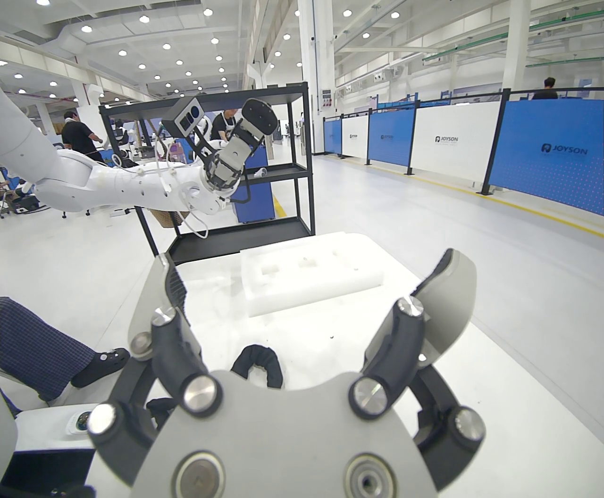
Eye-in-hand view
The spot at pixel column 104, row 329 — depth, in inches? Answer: 44
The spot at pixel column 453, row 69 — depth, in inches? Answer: 150
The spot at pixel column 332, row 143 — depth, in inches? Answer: 199
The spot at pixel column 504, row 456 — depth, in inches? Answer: 9
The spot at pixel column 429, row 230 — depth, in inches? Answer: 76
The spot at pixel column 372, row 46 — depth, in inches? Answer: 188
